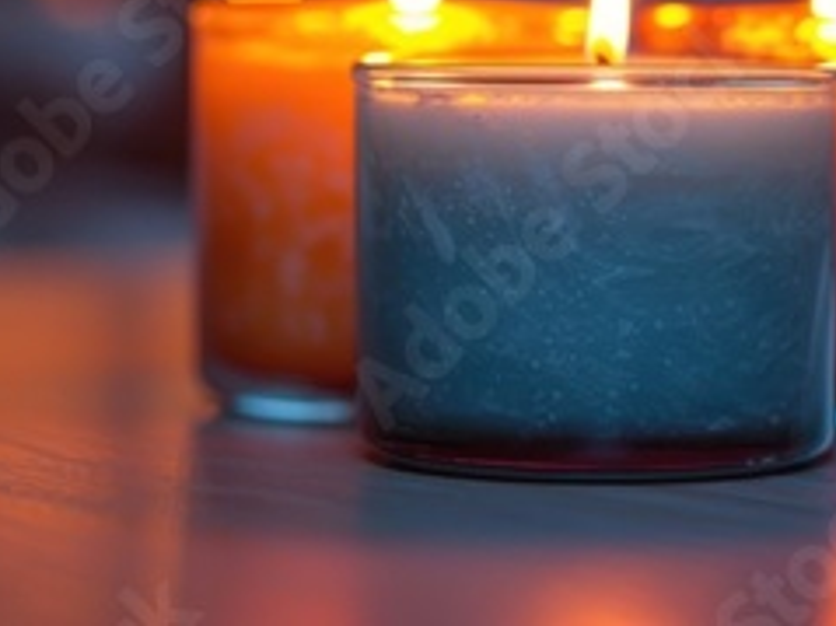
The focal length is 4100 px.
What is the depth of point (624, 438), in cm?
66.4
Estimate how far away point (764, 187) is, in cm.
67.6
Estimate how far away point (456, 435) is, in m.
0.67
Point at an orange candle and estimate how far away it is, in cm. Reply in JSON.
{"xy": [313, 159], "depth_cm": 75.2}
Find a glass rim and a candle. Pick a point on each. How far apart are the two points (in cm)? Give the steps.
Glass rim: at (596, 75), depth ≈ 66.7 cm
Candle: at (596, 260), depth ≈ 66.5 cm
Difference across the image ≈ 3.0 cm
Depth difference = 66.7 - 66.5 = 0.2 cm
Total distance = sqrt(difference across the image^2 + depth difference^2) = sqrt(3.0^2 + 0.2^2) = 3.0 cm
